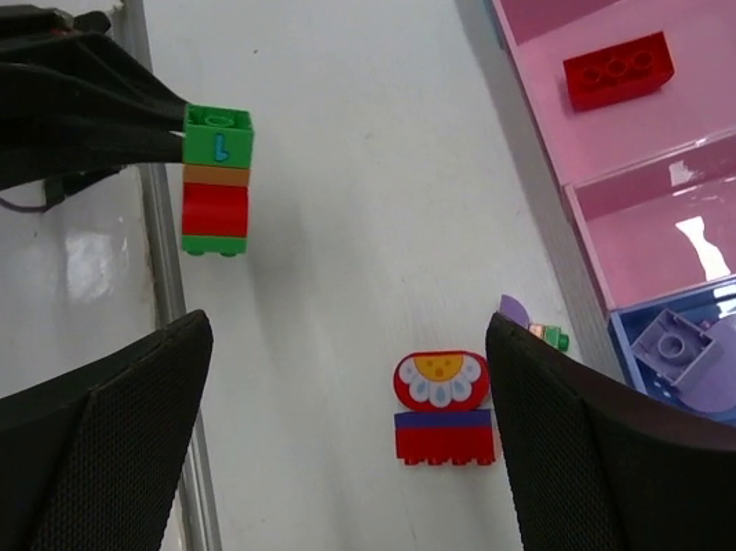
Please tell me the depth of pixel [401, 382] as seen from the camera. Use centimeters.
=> Around 36.1 cm.
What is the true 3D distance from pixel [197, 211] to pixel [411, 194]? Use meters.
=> Around 0.201 m.
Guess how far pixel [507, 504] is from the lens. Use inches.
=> Around 13.8 in.
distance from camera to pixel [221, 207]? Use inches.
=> Around 10.3 in.
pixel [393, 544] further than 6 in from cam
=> Yep.
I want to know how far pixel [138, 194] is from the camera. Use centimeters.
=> Around 52.3 cm.
